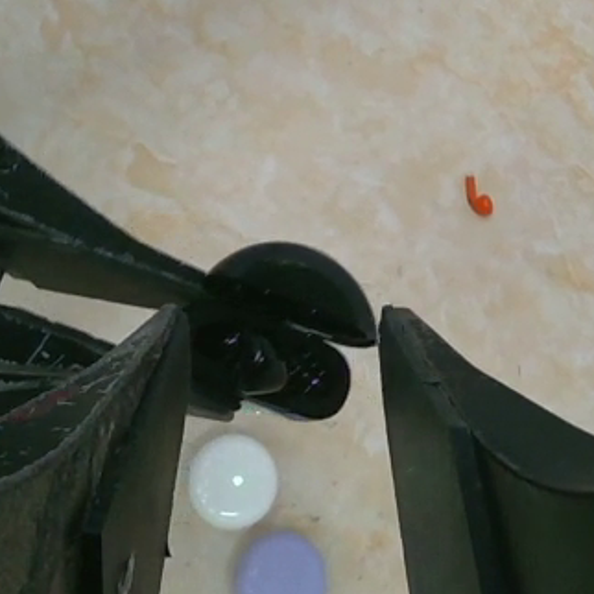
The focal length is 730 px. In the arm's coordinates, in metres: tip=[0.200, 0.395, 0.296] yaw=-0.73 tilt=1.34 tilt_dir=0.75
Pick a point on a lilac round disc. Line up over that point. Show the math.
Lilac round disc: at (281, 582)
Where the gripper would land: (247, 357)
Gap right in the picture ≈ 0.083 m
Gap up in the picture ≈ -0.054 m
Picture right, in the arm's axes = (cos(yaw), sin(yaw)) = (cos(-0.73), sin(-0.73)) = (0.745, -0.667)
Picture up, in the arm's axes = (-sin(yaw), cos(yaw)) = (0.667, 0.745)
Move = gap right × picture right + gap up × picture up = 0.083 × (0.745, -0.667) + (-0.054) × (0.667, 0.745) = (0.026, -0.096) m
Target = tip + move = (0.200, 0.395) + (0.026, -0.096) = (0.226, 0.299) m
Distance to move = √(0.026² + (-0.096)²) = 0.099 m
Lined up to begin with (within 0.02 m)? 0.099 ≥ 0.02, so no
